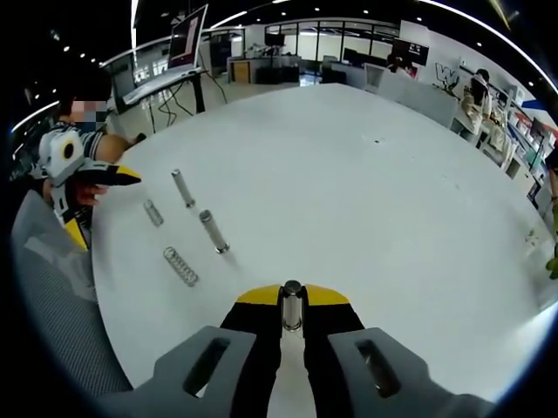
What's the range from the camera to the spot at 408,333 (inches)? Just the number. 4.7
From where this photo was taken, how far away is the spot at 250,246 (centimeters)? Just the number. 19.5
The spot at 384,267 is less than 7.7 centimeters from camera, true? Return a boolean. False
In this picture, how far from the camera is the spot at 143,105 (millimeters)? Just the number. 2801
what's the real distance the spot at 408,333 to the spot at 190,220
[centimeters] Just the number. 28.5
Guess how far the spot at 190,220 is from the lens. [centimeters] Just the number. 21.8
